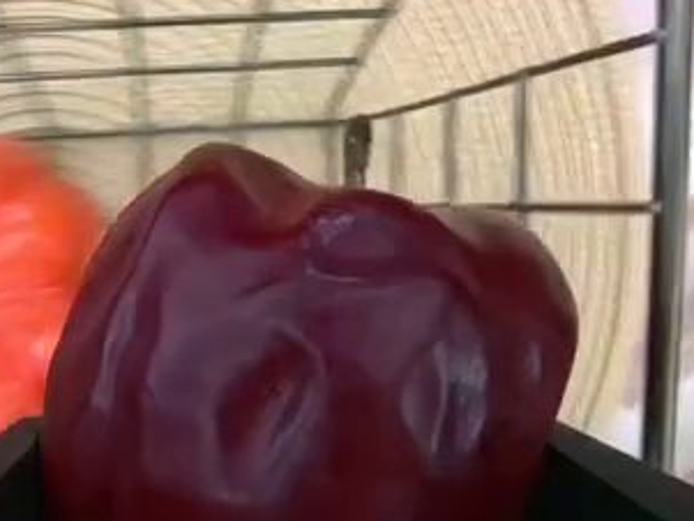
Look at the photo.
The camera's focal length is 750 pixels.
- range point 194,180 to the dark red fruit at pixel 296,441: 0.032 m.
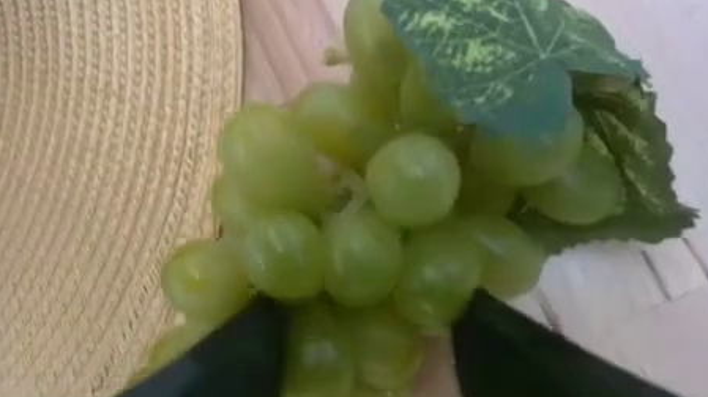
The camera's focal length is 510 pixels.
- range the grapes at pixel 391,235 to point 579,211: 0.038 m.
